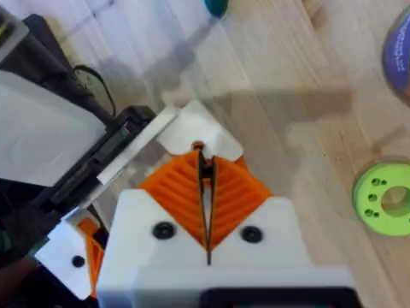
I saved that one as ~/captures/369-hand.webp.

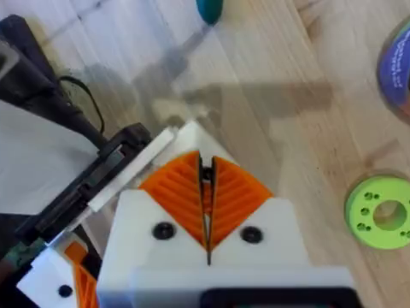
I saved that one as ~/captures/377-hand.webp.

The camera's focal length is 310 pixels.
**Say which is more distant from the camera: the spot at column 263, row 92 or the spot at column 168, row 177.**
The spot at column 263, row 92.

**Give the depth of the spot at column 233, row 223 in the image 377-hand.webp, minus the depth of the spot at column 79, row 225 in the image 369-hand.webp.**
-127 millimeters.

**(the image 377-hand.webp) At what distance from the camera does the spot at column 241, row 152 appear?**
382 millimeters.

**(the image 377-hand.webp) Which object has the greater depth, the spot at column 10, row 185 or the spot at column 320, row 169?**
The spot at column 320, row 169.

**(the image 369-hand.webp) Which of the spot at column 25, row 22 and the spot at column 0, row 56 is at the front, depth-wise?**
The spot at column 0, row 56.

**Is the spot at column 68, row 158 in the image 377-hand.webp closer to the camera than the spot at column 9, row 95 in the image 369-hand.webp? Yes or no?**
No.

